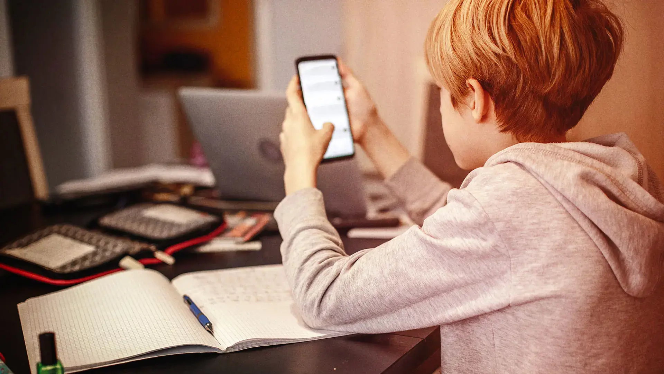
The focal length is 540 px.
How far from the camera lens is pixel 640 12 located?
2.84ft

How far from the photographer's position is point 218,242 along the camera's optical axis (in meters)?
1.07

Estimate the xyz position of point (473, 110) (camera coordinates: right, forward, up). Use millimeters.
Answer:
(184, 700, 99)

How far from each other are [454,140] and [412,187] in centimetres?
35

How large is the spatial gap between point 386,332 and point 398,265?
11cm

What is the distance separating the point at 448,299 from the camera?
2.06ft

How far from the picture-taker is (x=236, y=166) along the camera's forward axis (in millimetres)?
1293

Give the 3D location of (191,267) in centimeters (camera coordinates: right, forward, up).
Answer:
(-25, 96, -14)

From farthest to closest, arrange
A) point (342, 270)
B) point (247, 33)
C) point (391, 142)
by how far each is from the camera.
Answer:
point (247, 33) > point (391, 142) > point (342, 270)

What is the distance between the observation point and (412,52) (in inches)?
79.7

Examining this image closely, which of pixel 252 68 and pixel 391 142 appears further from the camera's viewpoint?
pixel 252 68

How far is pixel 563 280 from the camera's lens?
57 centimetres

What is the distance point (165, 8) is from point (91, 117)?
1380mm

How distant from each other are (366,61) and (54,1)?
1949mm

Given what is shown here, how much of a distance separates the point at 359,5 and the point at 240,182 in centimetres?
120

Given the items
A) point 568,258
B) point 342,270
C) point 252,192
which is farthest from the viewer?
point 252,192

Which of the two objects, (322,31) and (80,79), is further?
(80,79)

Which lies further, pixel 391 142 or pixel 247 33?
pixel 247 33

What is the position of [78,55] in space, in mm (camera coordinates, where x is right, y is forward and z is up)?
(-1461, 3105, 757)

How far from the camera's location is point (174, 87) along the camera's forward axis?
12.4 feet

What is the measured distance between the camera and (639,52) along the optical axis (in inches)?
34.8

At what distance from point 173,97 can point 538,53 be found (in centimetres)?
343

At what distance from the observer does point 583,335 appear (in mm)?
588
